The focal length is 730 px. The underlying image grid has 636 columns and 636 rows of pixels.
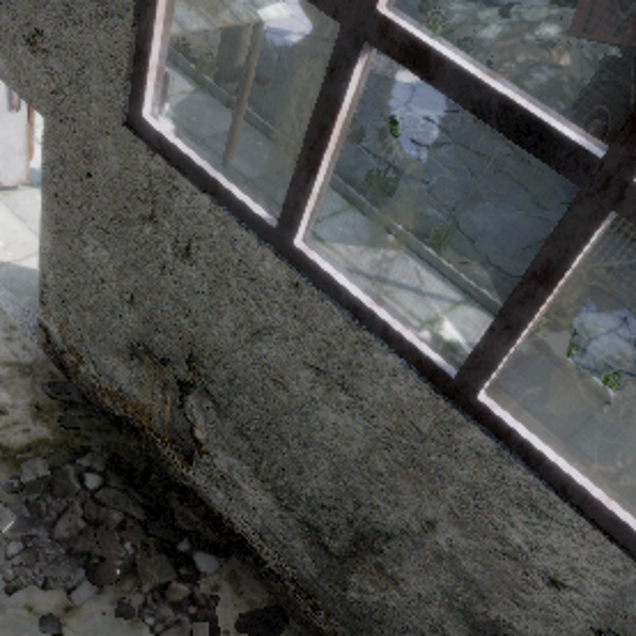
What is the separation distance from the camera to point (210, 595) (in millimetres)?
5267

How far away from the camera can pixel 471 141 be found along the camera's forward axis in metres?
12.7

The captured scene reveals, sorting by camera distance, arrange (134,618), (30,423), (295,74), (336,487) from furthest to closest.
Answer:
(295,74) > (30,423) > (134,618) > (336,487)

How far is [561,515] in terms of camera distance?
11.6 feet

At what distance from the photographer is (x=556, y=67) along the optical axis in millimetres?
14407

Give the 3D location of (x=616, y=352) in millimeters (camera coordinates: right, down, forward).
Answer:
(3630, 532, 9609)

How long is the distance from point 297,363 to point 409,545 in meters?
1.27

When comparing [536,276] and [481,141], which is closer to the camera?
[536,276]

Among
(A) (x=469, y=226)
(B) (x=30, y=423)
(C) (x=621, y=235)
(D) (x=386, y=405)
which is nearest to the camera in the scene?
(D) (x=386, y=405)

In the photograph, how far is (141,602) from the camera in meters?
5.04

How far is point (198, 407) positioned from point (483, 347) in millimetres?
2361

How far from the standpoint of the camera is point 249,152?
411 inches

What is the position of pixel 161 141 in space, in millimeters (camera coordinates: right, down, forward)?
(-952, -1005, 4602)

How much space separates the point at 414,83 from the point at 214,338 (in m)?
9.92

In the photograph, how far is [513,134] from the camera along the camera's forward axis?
3.21 meters

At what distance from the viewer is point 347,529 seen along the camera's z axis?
4.58m

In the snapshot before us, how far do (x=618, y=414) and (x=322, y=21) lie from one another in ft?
29.9

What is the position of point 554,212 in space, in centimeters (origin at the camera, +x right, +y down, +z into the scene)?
(338, -139, 1173)

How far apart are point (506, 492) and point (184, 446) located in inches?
106

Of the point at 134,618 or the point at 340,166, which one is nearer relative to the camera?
the point at 134,618

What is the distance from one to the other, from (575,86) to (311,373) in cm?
1168

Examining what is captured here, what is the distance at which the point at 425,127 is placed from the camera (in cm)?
1260
